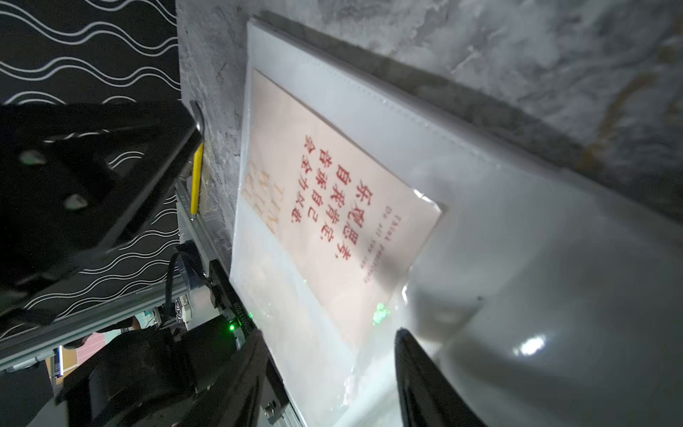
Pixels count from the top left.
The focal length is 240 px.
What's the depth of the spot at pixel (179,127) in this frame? Approx. 12.5 centimetres
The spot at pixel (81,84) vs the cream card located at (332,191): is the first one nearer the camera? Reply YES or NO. NO
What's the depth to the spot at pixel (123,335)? Approx. 24.3 centimetres
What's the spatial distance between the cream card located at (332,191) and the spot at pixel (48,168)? Approx. 12.1 centimetres
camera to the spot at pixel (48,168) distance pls Approx. 9.9 centimetres
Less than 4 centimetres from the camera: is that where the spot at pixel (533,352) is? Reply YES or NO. NO
